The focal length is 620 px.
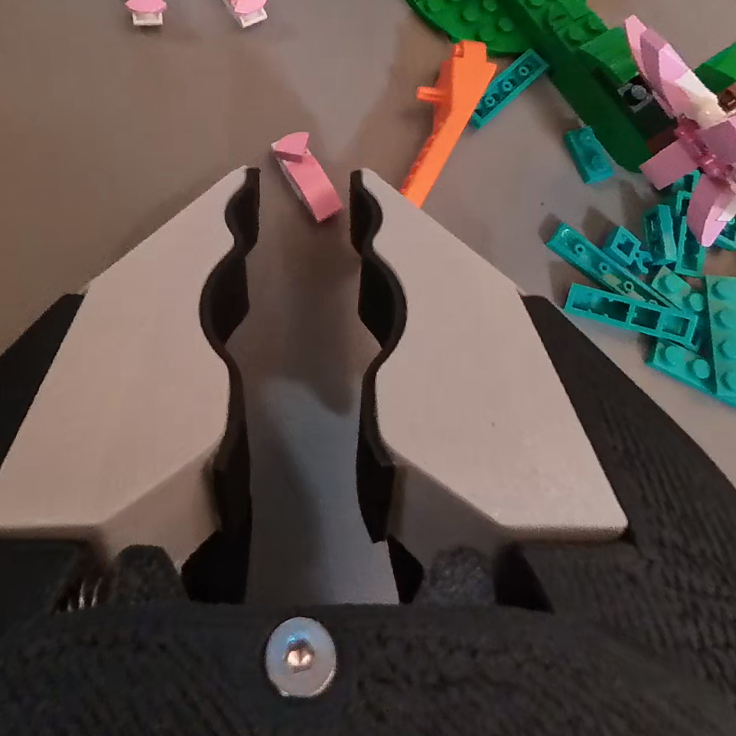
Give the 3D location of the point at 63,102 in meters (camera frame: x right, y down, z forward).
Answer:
(-0.080, -0.069, 0.143)

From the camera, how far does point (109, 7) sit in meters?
0.15

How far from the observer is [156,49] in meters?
0.15

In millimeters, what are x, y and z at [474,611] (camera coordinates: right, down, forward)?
(8, 20, 60)

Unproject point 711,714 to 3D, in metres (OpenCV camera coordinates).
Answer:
(0.026, 0.025, 0.058)

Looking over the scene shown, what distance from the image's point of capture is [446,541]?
7.6cm

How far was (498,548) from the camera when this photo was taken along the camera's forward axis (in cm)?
7.0

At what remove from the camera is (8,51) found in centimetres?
14.0

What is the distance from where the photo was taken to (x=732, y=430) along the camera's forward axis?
0.589 ft

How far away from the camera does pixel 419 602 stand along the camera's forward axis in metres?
0.06

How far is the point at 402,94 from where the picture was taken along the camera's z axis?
0.17 m

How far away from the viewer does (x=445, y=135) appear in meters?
0.15
